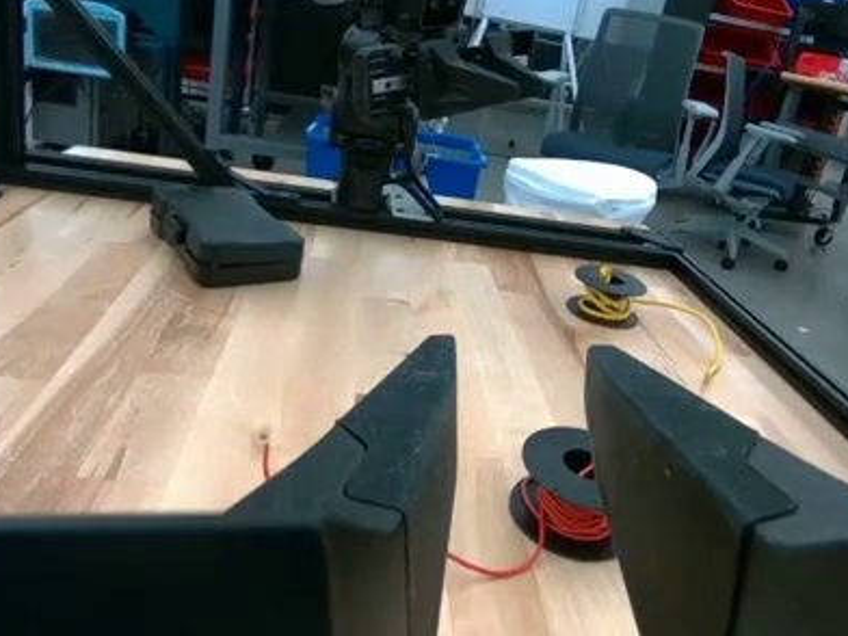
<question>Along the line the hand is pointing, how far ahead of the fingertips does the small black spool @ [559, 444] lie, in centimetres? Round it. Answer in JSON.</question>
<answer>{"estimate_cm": 22}</answer>
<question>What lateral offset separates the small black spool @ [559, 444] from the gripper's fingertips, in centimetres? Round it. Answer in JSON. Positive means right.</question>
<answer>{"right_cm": 4}</answer>
